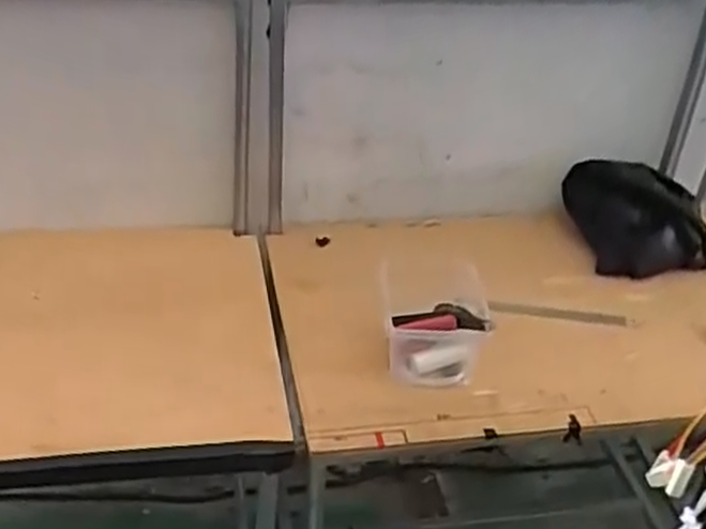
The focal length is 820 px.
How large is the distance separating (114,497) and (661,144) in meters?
1.474

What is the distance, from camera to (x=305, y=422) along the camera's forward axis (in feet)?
4.001

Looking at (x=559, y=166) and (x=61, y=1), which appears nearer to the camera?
(x=61, y=1)

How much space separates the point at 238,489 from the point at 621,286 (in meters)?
0.956

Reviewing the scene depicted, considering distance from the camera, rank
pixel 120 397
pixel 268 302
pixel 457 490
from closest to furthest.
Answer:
1. pixel 120 397
2. pixel 268 302
3. pixel 457 490

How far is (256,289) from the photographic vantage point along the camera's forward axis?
1.430 meters

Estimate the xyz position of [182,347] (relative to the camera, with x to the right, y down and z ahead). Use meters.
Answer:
(-0.279, 0.136, 1.335)

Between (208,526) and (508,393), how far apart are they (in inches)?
37.49

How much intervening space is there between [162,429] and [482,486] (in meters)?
1.096

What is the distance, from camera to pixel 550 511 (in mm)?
1868

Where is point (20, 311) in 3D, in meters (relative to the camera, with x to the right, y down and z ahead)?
(-0.550, 0.077, 1.340)

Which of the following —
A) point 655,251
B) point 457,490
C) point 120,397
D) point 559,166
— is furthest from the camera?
point 457,490

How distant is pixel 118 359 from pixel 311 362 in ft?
1.044

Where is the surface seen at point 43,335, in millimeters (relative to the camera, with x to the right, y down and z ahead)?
(-513, 118, 1341)

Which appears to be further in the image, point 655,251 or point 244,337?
point 655,251

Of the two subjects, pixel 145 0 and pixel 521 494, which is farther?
pixel 521 494

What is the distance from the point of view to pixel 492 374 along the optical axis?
1298 mm

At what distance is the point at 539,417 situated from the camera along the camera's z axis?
1.257m

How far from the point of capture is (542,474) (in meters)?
2.054

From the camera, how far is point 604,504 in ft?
6.151

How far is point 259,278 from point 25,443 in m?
0.513

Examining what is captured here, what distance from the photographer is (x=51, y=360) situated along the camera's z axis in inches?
52.37

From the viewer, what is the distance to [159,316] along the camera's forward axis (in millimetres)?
1384
